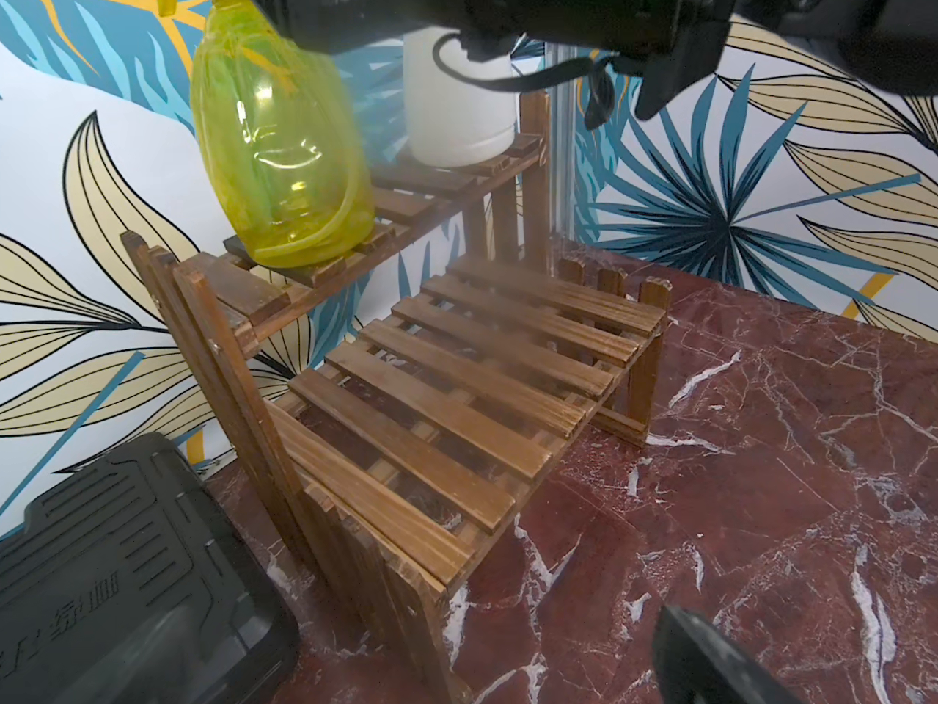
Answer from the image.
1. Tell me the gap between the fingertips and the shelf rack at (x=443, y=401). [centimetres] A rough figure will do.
Approximately 27 cm.
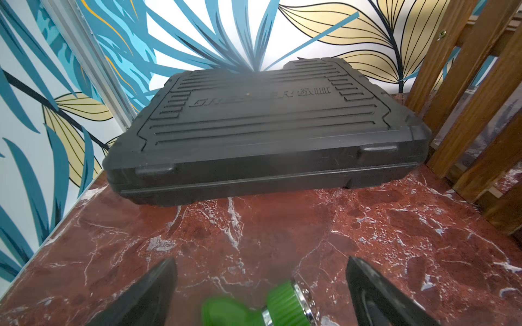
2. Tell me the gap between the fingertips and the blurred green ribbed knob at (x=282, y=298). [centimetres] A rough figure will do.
Approximately 6 cm.
